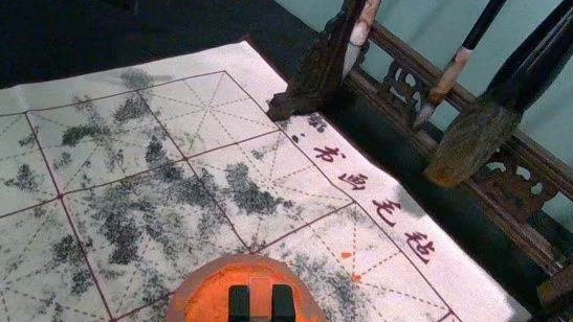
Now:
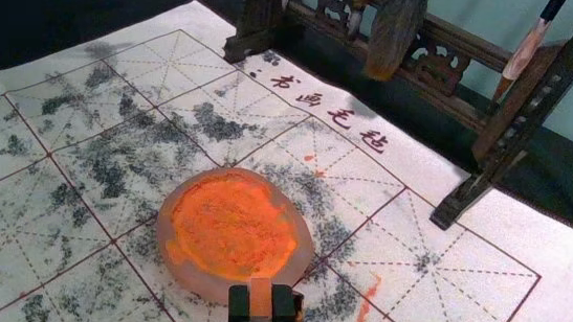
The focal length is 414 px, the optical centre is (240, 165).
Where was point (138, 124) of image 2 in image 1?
[164, 177]
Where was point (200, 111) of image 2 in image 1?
[233, 172]
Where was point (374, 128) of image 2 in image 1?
[421, 229]
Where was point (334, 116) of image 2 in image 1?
[379, 207]
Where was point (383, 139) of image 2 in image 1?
[430, 246]
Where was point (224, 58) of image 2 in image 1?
[267, 113]
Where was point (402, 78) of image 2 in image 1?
[467, 187]
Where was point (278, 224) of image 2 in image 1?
out of view
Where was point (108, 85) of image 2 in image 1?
[138, 122]
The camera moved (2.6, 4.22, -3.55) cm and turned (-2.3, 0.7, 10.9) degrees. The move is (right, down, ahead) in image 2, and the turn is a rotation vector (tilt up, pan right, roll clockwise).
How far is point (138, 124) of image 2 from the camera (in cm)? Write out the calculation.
Match in image 1: (164, 177)
Lens distortion: small
Corrected for the turn = (164, 177) rotated by (2.3, -0.7, -10.9) degrees = (161, 175)
Disparity in y = 175 − 124 = 51 px
Pixels from centre = 175 − 165 = 10 px
Depth = (focal length × move down − pixels from centre × move ahead) / disparity = (414 × 4.22 − 10 × (-3.55)) / 51 = (1747.08 − (-35.5)) / 51 = 1782.58 / 51 = 35.0 cm
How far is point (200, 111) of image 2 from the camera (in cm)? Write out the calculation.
Match in image 1: (233, 172)
Lens distortion: small
Corrected for the turn = (233, 172) rotated by (2.3, -0.7, -10.9) degrees = (228, 157)
Disparity in y = 157 − 111 = 46 px
Pixels from centre = 157 − 165 = -8 px
Depth = (focal length × move down − pixels from centre × move ahead) / disparity = (414 × 4.22 − (-8) × (-3.55)) / 46 = (1747.08 − 28.4) / 46 = 1718.68 / 46 = 37.4 cm
